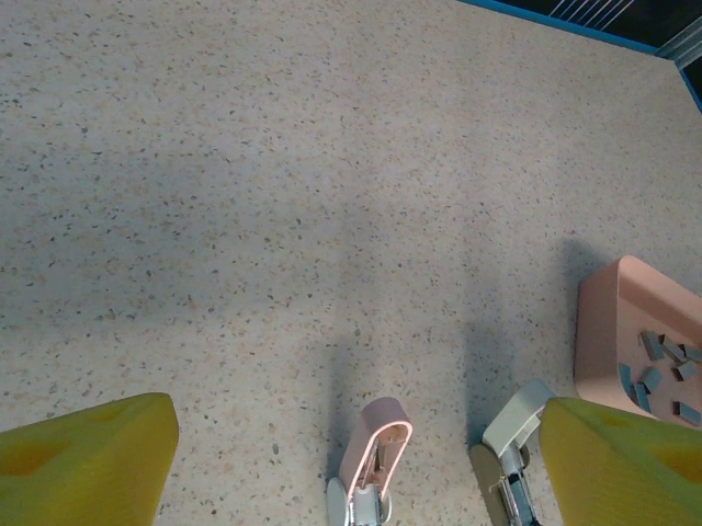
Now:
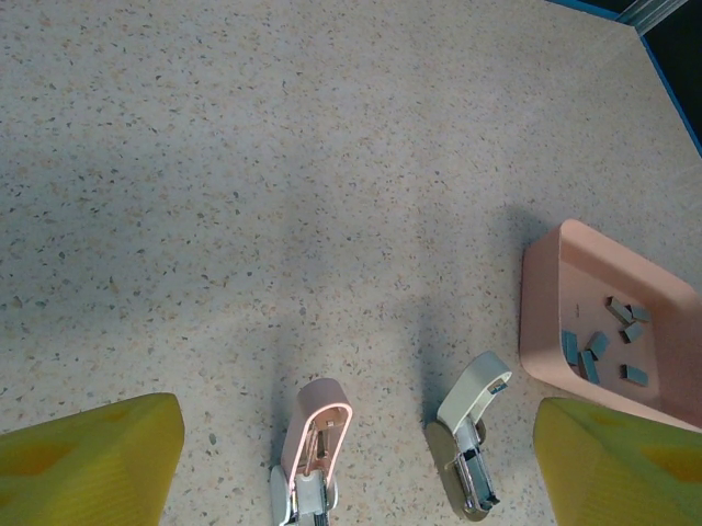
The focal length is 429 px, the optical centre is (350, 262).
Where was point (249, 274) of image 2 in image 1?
[309, 296]
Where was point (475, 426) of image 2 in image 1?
[519, 451]
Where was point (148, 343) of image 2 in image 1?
[220, 357]
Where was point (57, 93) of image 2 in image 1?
[147, 127]
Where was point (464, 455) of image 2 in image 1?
[508, 478]
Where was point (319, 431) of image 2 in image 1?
[380, 446]
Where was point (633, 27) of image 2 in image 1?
[672, 62]
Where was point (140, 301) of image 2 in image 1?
[214, 318]
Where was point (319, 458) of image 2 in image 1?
[375, 472]
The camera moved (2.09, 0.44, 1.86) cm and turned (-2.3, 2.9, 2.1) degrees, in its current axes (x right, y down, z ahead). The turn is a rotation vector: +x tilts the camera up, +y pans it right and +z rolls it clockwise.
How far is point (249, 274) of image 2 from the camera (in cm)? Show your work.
Match in image 1: (309, 296)
Lens distortion: small
Corrected for the turn = (309, 296) rotated by (2.3, -2.9, -2.1) degrees = (288, 281)
Parallax in x = 288 − 249 = 39 px
Pixels from centre = 288 − 350 = -62 px
Depth = (focal length × move right − pixels from centre × move ahead) ÷ parallax = (429 × 2.09 − (-62) × 1.86) ÷ 39 = (896.61 − (-115.32)) ÷ 39 = 1011.93 ÷ 39 = 25.9 cm
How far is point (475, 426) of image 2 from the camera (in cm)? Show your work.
Match in image 1: (519, 451)
Lens distortion: small
Corrected for the turn = (519, 451) rotated by (2.3, -2.9, -2.1) degrees = (498, 422)
Parallax in x = 498 − 475 = 23 px
Pixels from centre = 498 − 350 = 148 px
Depth = (focal length × move right − pixels from centre × move ahead) ÷ parallax = (429 × 2.09 − 148 × 1.86) ÷ 23 = (896.61 − 275.28) ÷ 23 = 621.33 ÷ 23 = 27.0 cm
